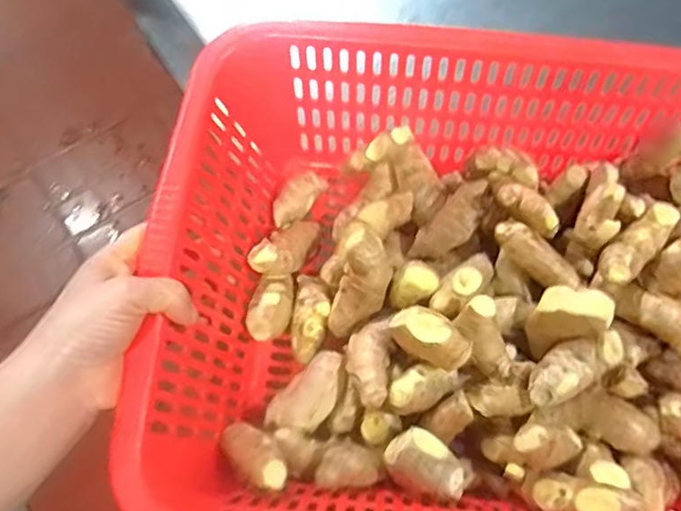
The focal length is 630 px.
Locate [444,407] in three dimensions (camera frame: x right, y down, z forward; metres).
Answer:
(0.070, 0.100, 0.411)

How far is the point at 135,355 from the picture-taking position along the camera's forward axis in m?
0.368

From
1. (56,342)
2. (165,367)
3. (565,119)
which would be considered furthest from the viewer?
(565,119)

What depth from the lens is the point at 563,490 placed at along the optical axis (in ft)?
1.235

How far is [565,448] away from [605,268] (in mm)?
121

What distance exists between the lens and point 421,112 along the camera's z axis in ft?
1.566

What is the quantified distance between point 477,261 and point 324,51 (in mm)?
185

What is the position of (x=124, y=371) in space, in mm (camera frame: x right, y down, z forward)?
(-120, 65, 364)

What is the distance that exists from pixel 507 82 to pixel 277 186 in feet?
0.660

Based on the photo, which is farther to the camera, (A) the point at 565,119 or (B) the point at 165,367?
(A) the point at 565,119

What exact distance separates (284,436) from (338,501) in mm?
56

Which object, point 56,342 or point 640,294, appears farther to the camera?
point 640,294

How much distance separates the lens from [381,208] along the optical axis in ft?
1.570

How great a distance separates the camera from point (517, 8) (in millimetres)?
587

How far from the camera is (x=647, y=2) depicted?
583 millimetres

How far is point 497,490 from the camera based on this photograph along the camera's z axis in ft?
1.414

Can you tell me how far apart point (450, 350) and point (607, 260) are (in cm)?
12.5

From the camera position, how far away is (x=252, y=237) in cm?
48.9

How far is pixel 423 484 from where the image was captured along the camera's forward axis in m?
0.395

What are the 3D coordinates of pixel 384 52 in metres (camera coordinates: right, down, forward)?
(0.032, -0.140, 0.435)

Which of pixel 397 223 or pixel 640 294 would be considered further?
pixel 397 223

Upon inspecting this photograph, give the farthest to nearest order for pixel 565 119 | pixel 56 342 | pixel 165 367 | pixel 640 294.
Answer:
pixel 565 119 > pixel 640 294 > pixel 165 367 > pixel 56 342

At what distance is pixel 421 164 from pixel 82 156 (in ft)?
3.964
